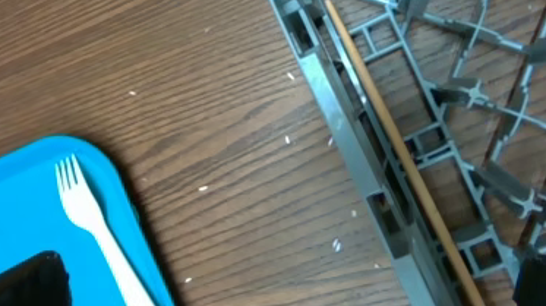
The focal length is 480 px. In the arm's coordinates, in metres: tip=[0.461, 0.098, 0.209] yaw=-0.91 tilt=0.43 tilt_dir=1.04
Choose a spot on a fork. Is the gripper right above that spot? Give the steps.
Fork: at (81, 204)
Where the gripper would land: (349, 148)
Gap right in the image ≈ -0.186 m
Gap up in the image ≈ -0.044 m
Image right, in the arm's axes = (cos(yaw), sin(yaw)) = (cos(-0.91), sin(-0.91)) = (0.614, -0.790)
Image up, in the arm's axes = (-sin(yaw), cos(yaw)) = (0.790, 0.614)
Move = gap right * image right + gap up * image up = -0.186 * (0.614, -0.790) + (-0.044) * (0.790, 0.614) = (-0.149, 0.120) m
New position = tip + move = (0.461, 0.098) + (-0.149, 0.120) = (0.312, 0.218) m
Distance to move = sqrt((-0.149)^2 + 0.120^2) = 0.191 m
Lined up (within 0.02 m)? 0.191 >= 0.02, so no
